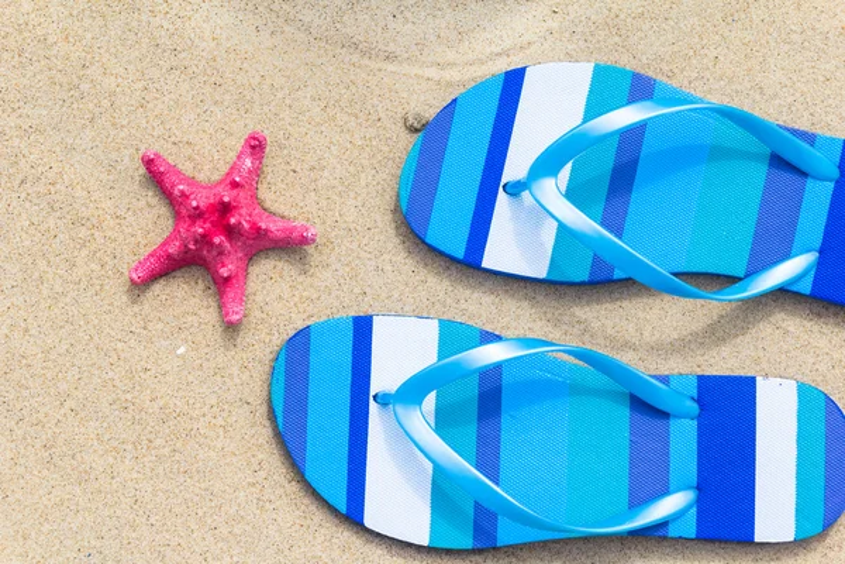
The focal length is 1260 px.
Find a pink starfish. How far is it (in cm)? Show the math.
Pixel: (218, 226)
Edges: (200, 265), (262, 134)
Size in pixels = sqrt((262 - 200)**2 + (265 - 134)**2) = 145 px
Physical size ~ 6.5 cm
Distance from the camera = focal length * physical size / size in pixels = 1260 * 6.5 / 145 = 56.5 cm
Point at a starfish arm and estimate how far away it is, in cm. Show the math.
Pixel: (231, 288)
Edges: (230, 260), (234, 325)
Size in pixels = sqrt((234 - 230)**2 + (325 - 260)**2) = 65 px
Physical size ~ 2.9 cm
Distance from the camera = focal length * physical size / size in pixels = 1260 * 2.9 / 65 = 56.2 cm
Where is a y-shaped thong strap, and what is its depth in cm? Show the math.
Pixel: (626, 254)
Edges: (507, 184), (837, 178)
Size in pixels = sqrt((837 - 507)**2 + (184 - 178)**2) = 330 px
Physical size ~ 14.3 cm
Distance from the camera = focal length * physical size / size in pixels = 1260 * 14.3 / 330 = 54.6 cm
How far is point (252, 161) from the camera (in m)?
0.570
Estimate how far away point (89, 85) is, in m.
0.583
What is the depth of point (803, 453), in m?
0.580
